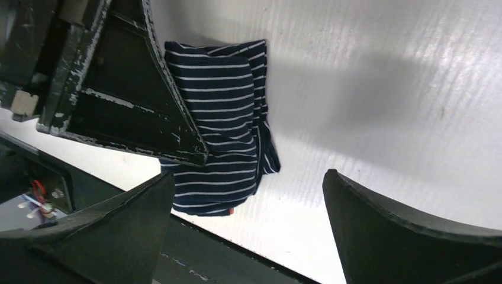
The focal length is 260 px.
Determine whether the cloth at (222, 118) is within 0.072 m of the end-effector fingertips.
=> yep
